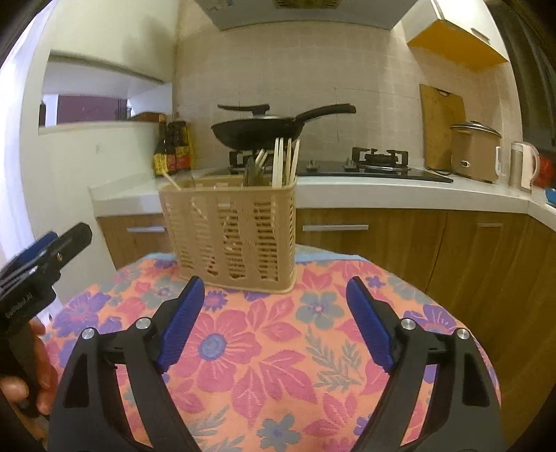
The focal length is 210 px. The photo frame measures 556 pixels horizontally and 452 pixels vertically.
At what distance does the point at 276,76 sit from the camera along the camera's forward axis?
32.28 inches

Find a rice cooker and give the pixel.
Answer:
[474, 153]

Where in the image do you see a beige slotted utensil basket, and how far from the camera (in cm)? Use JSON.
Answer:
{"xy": [229, 229], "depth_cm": 25.2}

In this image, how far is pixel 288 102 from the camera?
0.86 metres

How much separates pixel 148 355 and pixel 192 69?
1213mm

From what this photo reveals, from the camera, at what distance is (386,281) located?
27.8cm

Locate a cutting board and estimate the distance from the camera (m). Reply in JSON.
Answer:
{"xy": [441, 125], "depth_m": 0.762}

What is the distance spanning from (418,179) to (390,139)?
53.3 centimetres

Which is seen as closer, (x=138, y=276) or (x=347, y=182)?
(x=138, y=276)

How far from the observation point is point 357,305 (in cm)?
9.5

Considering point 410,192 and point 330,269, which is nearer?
point 330,269

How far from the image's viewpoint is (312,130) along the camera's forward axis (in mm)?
904

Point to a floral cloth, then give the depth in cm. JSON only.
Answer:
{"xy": [278, 348], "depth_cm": 19.6}

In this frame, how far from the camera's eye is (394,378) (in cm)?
4.5

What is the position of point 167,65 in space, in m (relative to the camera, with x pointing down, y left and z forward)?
(-0.821, 0.560, 0.748)

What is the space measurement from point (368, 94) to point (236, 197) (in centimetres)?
95.3

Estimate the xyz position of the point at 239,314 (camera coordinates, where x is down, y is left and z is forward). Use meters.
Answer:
(0.108, 0.046, 0.244)

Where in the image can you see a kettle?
(521,167)

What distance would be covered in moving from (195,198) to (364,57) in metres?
1.06

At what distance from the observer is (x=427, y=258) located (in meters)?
0.46

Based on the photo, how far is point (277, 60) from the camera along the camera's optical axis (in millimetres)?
787
